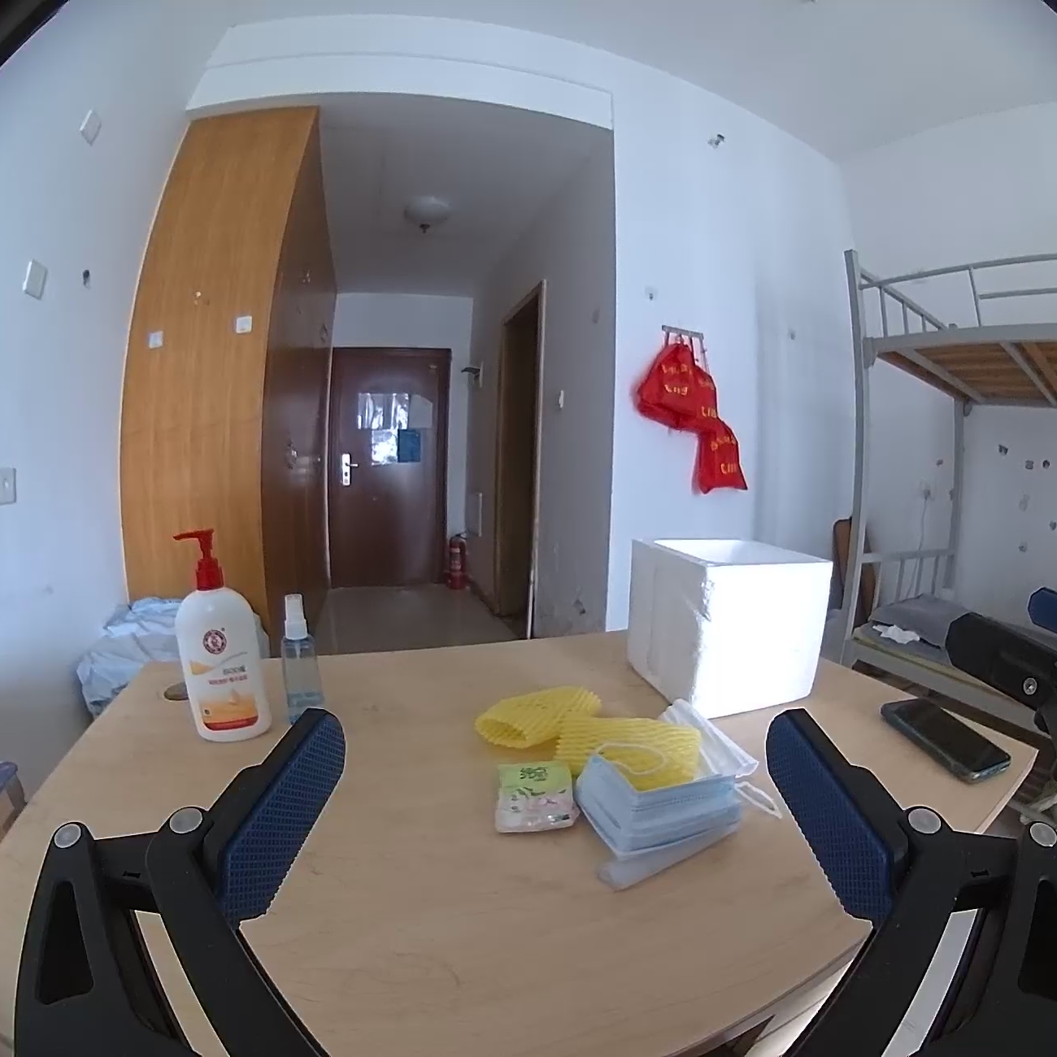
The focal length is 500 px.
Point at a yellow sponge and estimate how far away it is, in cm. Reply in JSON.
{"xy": [526, 720], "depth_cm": 41.9}
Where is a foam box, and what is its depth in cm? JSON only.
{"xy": [724, 618], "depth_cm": 45.2}
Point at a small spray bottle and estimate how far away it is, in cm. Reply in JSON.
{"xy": [300, 666], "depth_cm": 42.8}
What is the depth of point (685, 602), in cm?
47.9
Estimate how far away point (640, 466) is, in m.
1.84
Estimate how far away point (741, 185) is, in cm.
177.9
